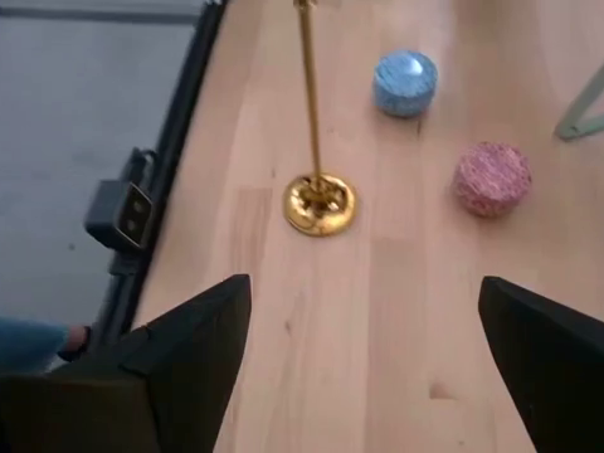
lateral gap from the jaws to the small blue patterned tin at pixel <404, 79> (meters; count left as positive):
-0.06
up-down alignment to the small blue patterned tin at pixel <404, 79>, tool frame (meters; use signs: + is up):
0.05
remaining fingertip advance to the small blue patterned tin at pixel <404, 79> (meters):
0.32
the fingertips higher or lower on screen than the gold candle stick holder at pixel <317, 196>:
lower
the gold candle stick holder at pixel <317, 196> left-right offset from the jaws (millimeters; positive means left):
24
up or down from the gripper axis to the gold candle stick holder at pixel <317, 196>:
down
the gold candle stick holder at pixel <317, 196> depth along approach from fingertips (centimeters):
26
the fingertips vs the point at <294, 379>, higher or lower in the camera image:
higher
